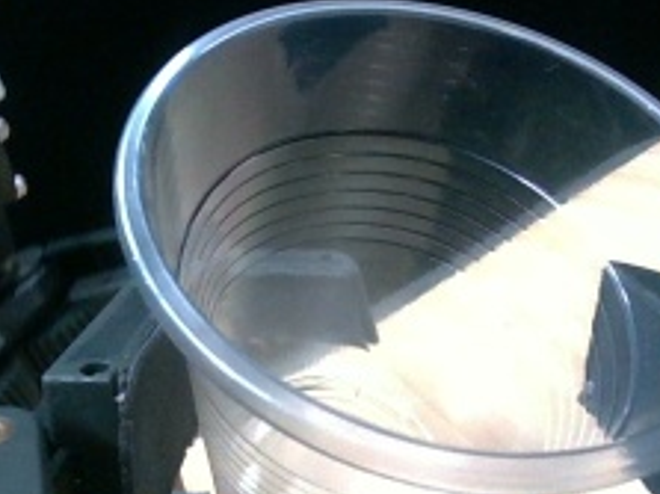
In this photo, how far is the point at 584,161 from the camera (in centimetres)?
9.7

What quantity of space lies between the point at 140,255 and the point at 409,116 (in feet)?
0.21

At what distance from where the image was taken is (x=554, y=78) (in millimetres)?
96

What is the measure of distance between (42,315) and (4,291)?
14mm

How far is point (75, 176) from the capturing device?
0.90 m

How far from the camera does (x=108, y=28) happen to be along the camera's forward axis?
33.88 inches

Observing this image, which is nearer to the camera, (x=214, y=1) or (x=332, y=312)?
(x=332, y=312)

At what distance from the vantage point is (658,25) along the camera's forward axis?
1180 mm

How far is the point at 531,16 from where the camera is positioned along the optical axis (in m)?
1.07

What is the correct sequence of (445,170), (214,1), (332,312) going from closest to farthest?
(445,170)
(332,312)
(214,1)

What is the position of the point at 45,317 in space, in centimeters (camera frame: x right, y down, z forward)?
(-8.1, 2.0, 18.3)

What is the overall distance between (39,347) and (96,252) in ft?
0.10

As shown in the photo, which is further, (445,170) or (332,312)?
(332,312)

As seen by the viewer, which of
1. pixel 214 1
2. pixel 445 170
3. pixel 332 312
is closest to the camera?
pixel 445 170

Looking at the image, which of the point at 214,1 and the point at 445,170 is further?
the point at 214,1

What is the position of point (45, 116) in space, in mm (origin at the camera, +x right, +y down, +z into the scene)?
(-379, -173, 868)

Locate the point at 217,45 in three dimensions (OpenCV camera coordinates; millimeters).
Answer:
(-14, -26, 84)

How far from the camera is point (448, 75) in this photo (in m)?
0.10

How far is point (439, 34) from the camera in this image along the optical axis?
0.10 metres

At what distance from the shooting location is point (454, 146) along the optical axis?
116 mm

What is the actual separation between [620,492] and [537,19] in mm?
961

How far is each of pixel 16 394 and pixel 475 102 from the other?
0.466ft

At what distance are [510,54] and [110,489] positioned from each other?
80 mm
